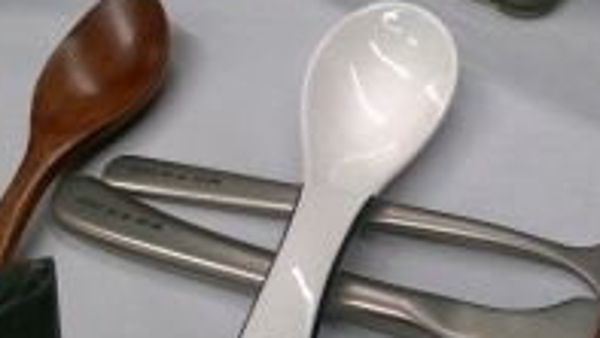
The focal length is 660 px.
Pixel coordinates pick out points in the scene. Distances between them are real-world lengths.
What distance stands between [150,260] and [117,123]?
0.052 metres

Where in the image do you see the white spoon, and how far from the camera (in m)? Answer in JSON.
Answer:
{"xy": [333, 199], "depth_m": 0.156}

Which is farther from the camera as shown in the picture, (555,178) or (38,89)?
(38,89)

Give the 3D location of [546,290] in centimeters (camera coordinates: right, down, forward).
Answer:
(5.5, 2.7, 14.6)

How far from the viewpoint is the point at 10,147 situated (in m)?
0.211

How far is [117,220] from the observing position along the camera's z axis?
0.564ft

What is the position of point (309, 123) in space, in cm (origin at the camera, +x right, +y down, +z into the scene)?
(0.2, -1.2, 17.9)

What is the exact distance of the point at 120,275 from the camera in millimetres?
166

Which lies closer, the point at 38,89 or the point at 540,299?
the point at 540,299

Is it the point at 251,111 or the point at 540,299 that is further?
the point at 251,111

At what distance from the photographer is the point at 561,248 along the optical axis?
0.151m

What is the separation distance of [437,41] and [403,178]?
0.040 meters

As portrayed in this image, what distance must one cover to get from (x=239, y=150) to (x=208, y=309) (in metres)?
0.054

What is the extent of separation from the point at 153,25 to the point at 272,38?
4.0 centimetres

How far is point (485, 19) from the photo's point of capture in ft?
0.727

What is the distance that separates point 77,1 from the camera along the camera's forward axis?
10.66 inches

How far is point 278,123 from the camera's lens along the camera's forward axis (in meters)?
0.200

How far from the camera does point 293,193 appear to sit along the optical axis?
173 mm
